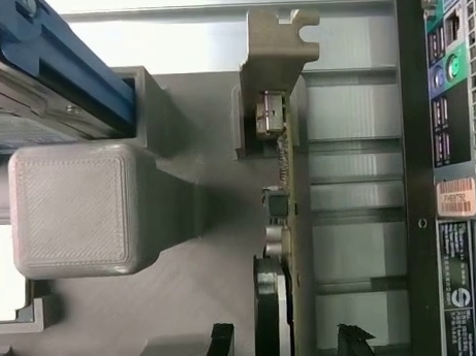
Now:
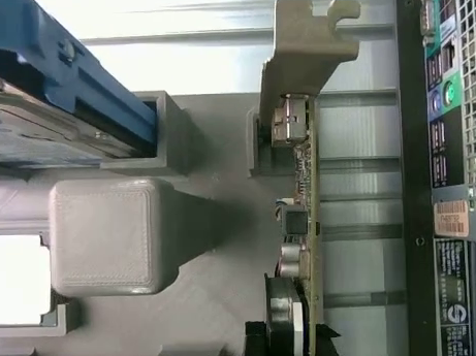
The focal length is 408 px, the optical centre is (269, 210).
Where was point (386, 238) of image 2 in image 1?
[387, 222]
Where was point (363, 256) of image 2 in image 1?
[362, 240]
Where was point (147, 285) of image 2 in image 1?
[123, 263]
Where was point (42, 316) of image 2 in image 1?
[17, 311]
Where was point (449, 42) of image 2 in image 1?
[453, 13]
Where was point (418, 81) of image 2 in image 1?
[418, 57]
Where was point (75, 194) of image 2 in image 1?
[37, 161]
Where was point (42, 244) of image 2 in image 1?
hidden
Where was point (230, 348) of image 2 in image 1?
hidden
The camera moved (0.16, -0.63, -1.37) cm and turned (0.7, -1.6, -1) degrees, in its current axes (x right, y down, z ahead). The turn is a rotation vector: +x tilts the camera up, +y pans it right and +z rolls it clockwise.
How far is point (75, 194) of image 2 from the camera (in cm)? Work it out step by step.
Match in image 1: (37, 161)
Lens distortion: small
Corrected for the turn = (37, 161) rotated by (-0.7, 1.6, 1) degrees = (53, 163)
Parallax in y = 163 - 194 = -31 px
Pixels from centre = 163 - 210 = -47 px
Depth = (focal length · move down - pixels from centre · move ahead) / parallax = (408 · (-0.63) - (-47) · (-1.37)) / (-31) = (-257.04 - 64.39) / (-31) = -321.43 / (-31) = 10.4 cm
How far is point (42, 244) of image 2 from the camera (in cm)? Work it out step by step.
Match in image 1: hidden, so can't triangulate
Depth ≈ 23.1 cm
